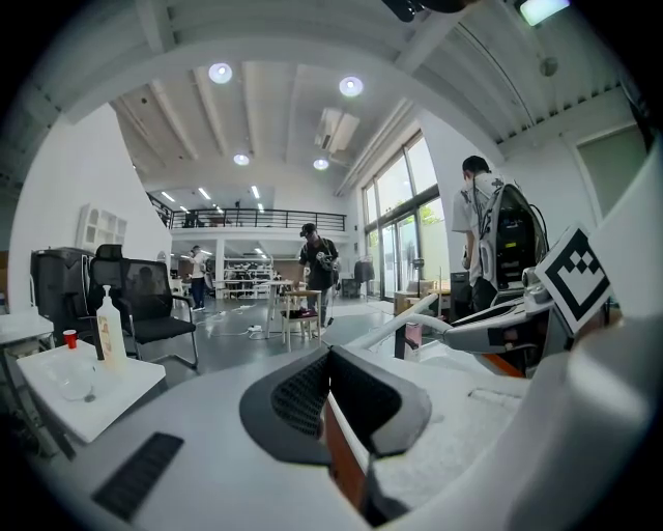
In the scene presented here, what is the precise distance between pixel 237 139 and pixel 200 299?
19.286ft

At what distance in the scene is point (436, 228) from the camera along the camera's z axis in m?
2.956

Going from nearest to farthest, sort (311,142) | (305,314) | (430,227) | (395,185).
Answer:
(305,314)
(430,227)
(395,185)
(311,142)

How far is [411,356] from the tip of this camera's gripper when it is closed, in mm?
619

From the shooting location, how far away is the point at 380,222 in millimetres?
4714

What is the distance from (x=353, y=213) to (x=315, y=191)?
196.9 cm

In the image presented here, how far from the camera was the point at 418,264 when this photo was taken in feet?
8.062

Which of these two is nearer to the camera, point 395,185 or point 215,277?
point 395,185

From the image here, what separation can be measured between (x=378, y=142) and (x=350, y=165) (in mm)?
1627

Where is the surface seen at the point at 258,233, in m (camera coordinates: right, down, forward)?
(-2.690, -1.200, 5.480)

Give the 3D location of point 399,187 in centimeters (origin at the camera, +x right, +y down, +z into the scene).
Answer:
(195.9, -224.0, 395.3)

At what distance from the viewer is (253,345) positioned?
165.7cm

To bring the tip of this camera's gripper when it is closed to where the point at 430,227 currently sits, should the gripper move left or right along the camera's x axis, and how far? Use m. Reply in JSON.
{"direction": "right", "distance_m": 2.244}

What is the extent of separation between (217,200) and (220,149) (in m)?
2.168

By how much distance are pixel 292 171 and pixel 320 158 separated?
4.398 feet

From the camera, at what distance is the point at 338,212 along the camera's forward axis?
6666mm

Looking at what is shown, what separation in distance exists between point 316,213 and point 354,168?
236.8 cm

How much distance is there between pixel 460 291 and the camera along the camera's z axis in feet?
5.032

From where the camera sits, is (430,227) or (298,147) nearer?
(430,227)

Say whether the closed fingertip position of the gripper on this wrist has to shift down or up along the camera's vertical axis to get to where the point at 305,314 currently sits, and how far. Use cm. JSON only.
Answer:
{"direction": "down", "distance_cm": 47.6}

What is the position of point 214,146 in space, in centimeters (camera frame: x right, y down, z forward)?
(-466.4, -482.5, 452.1)

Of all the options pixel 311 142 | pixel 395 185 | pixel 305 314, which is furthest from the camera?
pixel 311 142

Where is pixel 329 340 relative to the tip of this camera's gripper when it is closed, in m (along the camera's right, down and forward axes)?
(-0.014, 0.918, 1.800)

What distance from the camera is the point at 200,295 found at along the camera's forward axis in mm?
3251

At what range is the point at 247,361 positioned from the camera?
4.256 ft

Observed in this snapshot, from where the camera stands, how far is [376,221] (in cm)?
492.0

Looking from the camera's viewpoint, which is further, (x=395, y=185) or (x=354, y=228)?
(x=354, y=228)
